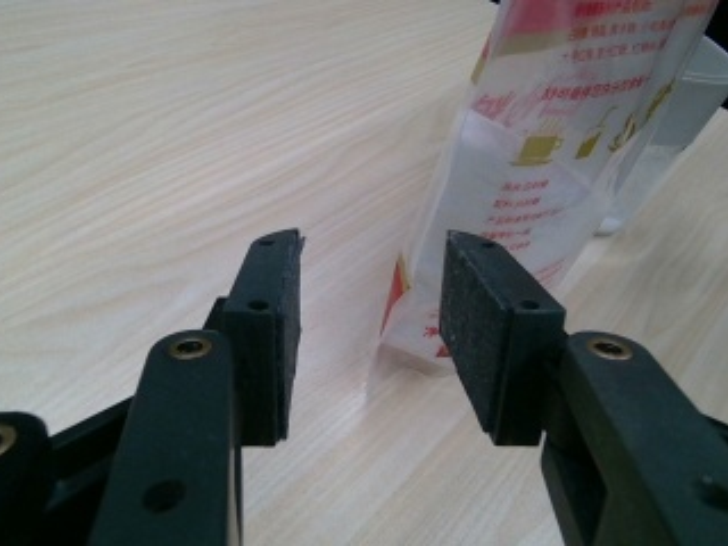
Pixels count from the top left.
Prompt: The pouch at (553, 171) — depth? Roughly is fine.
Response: approx. 16 cm

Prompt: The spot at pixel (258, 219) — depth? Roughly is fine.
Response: approx. 27 cm

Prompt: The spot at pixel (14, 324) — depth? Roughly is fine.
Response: approx. 20 cm

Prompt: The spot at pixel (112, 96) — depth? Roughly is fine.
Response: approx. 32 cm

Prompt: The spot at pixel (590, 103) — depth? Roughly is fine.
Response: approx. 14 cm

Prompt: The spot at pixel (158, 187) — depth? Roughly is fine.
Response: approx. 27 cm

